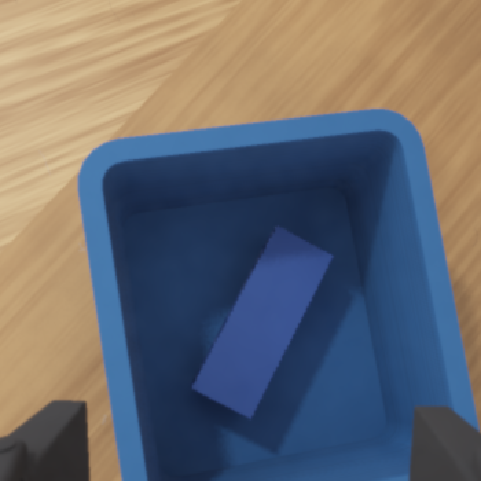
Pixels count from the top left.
Input: Left or right: which way must the jaws travel to line up with the bin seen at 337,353?
Output: right
Input: Does the end effector need a leftward or rightward shift to align with point 133,230?
Output: left
Input: What advance is still needed to bring the fingertips level with the block?
Output: 10 cm
Input: If we only count the gripper's forward direction, how far is the bin from the fingertips?
Output: 12 cm
Input: Point 401,290 is on the left or the right of the end effector?
Output: right
Input: How far would my fingertips travel in a straight line to get to point 259,301?
Output: 10 cm
Input: If the gripper moves 8 cm in the direction it points, is it still short of point 133,230, or not? (yes/no)
Output: yes
